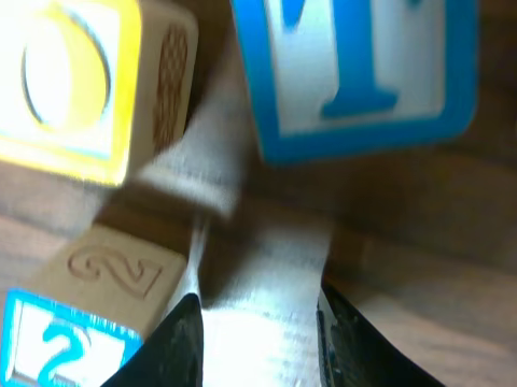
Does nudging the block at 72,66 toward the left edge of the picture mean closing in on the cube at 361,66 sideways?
no

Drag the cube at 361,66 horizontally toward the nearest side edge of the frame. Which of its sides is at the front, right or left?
right

